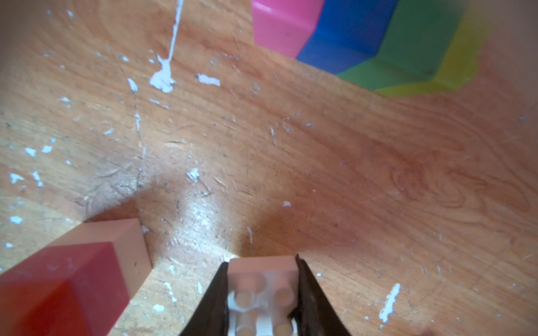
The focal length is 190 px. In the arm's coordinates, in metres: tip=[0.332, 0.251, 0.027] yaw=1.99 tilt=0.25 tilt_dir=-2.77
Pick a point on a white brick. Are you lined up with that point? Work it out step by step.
White brick: pixel (262, 294)
Spot straight below the gripper: (264, 270)
Offset right in the picture ≈ -0.001 m
Offset up in the picture ≈ 0.000 m
Picture right, in the arm's axes = (cos(yaw), sin(yaw)) = (cos(1.99), sin(1.99)) = (-0.407, 0.913)
Picture up, in the arm's axes = (-sin(yaw), cos(yaw)) = (-0.913, -0.407)
Move = offset right * picture right + offset up * picture up = -0.001 * (-0.407, 0.913) + 0.000 * (-0.913, -0.407) = (0.000, -0.001) m
Target = tip + move = (0.332, 0.251) + (0.000, -0.001) = (0.332, 0.250) m
Length of the move = sqrt(0.000^2 + (-0.001)^2) = 0.001 m
Lined up (within 0.02 m)? 0.001 < 0.02, so yes
